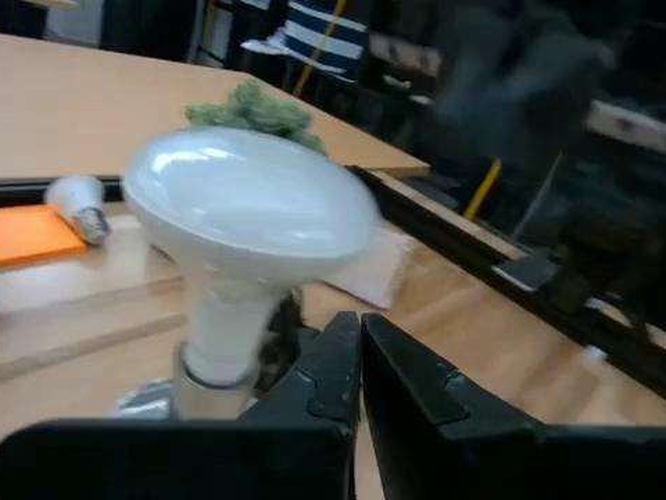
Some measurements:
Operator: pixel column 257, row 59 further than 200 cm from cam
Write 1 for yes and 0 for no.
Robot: 1
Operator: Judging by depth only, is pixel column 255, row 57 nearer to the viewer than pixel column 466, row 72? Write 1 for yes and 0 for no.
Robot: 0
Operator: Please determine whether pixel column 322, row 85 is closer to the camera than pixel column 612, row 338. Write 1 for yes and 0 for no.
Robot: 0
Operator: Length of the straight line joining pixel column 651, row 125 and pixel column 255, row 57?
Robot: Approximately 267.3 cm.
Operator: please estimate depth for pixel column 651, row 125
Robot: Approximately 19.3 cm.
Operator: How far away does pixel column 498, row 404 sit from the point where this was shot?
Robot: Approximately 6.3 cm.
